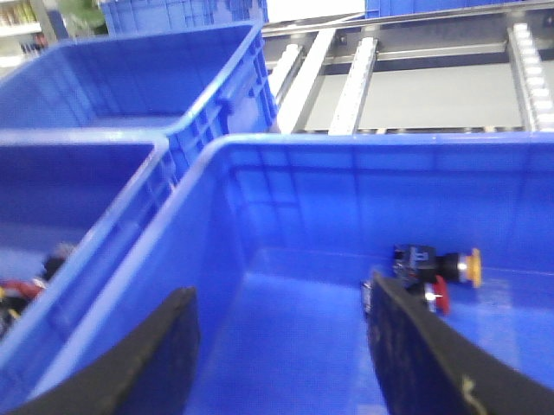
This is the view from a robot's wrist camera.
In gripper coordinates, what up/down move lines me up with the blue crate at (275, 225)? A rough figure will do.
Down by 5 inches.
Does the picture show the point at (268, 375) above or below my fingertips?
Below.
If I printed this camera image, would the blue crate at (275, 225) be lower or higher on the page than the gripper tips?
Higher.
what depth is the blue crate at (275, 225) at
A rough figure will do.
19 inches.
